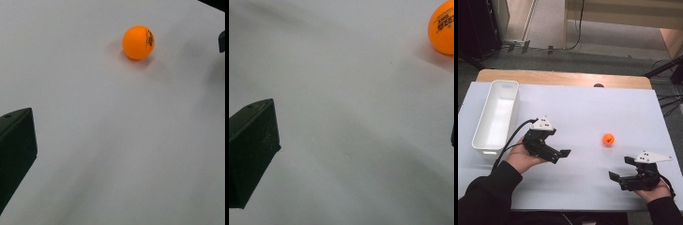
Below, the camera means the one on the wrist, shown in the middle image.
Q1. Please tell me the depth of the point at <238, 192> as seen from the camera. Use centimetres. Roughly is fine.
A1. That's 7 centimetres.

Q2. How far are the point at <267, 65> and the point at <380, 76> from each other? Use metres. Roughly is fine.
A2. approx 0.12 metres

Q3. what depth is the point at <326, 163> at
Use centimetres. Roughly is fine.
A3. Looks like 14 centimetres.

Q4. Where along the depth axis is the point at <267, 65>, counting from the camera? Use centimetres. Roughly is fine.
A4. Maybe 21 centimetres.

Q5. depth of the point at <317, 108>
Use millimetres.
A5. Approximately 167 millimetres.

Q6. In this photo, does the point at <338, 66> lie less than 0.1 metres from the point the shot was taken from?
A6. no

